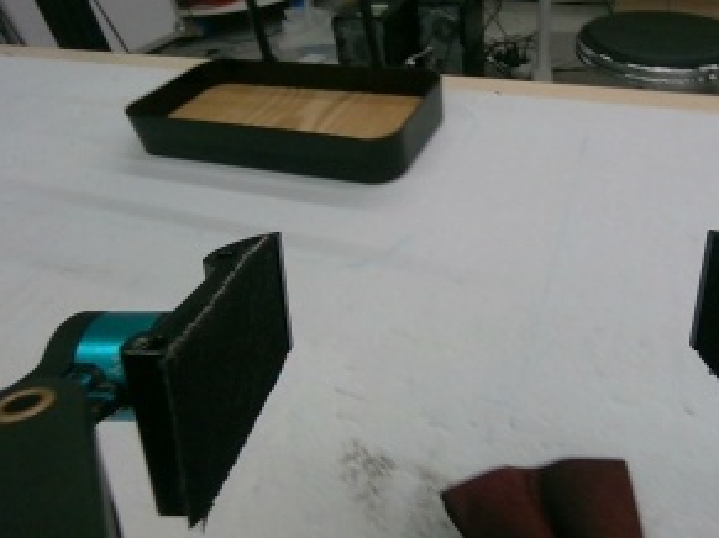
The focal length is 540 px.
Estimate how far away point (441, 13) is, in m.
1.650
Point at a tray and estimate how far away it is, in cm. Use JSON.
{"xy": [228, 129], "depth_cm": 32.0}
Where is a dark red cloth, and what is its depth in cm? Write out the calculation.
Pixel: (567, 499)
Opposite edges: (443, 498), (633, 498)
Span in pixels = 633 − 443 = 190 px
Actual span ≈ 5.5 cm
Distance = focal length × actual span / span in pixels = 540 × 5.5 / 190 = 15.6 cm
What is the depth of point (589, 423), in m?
0.184
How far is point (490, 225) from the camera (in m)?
0.273
